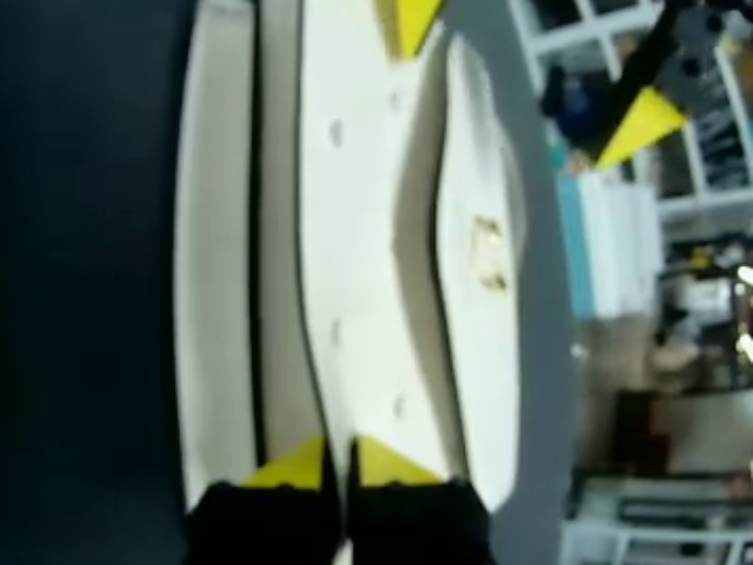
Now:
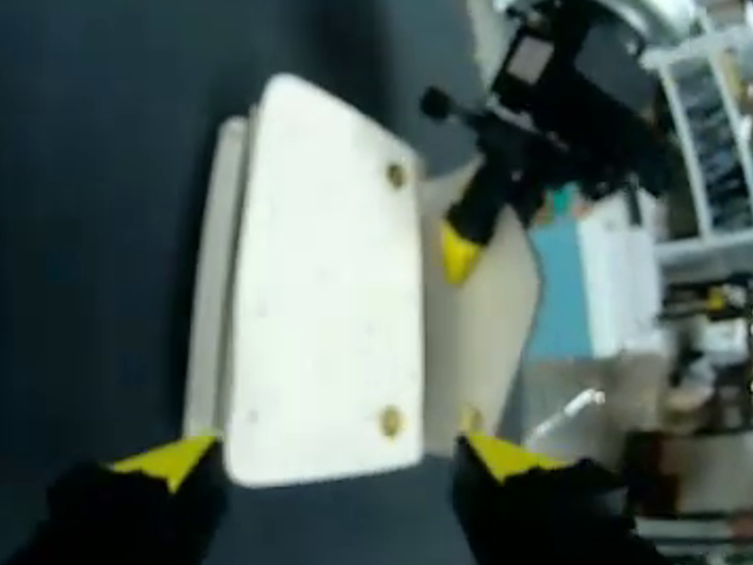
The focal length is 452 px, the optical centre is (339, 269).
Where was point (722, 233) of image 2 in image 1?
[716, 192]
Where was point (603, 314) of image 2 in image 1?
[607, 269]
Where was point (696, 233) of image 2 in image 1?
[690, 191]
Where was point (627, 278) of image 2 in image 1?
[629, 234]
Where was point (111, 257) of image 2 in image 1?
[18, 200]
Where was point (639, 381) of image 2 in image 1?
[624, 340]
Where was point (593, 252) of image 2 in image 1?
[594, 208]
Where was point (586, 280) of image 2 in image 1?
[587, 236]
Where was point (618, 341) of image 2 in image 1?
[619, 300]
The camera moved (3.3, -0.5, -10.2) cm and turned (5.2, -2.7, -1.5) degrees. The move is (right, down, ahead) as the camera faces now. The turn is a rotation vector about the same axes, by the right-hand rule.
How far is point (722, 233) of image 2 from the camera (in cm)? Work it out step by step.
Match in image 1: (716, 192)
Lens distortion: too large to triangulate
Depth by eye ~ 183.4 cm
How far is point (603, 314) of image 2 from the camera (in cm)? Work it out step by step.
Match in image 1: (607, 269)
Lens distortion: too large to triangulate
Depth by eye ~ 149.3 cm
